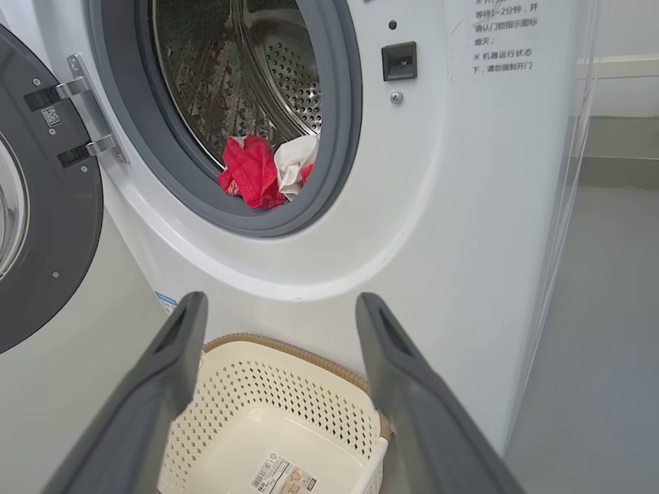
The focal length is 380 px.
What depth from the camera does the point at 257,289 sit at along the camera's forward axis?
19.01 inches

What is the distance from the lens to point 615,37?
990mm

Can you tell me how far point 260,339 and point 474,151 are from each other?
1.261 feet

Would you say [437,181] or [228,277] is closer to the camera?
[437,181]

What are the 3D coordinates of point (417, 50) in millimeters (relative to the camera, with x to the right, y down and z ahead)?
(54, -124, 257)

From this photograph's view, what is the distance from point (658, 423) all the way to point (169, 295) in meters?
0.726

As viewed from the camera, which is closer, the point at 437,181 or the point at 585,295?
the point at 437,181

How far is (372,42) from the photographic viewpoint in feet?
0.878

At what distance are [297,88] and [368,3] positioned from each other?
53.0 centimetres

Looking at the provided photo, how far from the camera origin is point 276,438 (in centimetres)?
54.3

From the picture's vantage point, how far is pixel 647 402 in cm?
53.1

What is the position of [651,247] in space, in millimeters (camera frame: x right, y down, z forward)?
(597, 2, 783)

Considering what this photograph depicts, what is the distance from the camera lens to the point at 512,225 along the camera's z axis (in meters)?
0.269

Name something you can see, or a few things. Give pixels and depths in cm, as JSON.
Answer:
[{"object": "Chinese notice", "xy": [504, 21], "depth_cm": 21.2}, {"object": "washing machine", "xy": [454, 196], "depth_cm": 27.7}, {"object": "paper label", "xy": [286, 484], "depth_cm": 48.4}, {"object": "basket", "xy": [238, 426], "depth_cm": 56.6}]

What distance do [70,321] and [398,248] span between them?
36.53 inches

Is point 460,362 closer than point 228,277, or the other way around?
point 460,362

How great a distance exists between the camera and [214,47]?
65.8 centimetres

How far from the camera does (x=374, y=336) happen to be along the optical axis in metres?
0.091
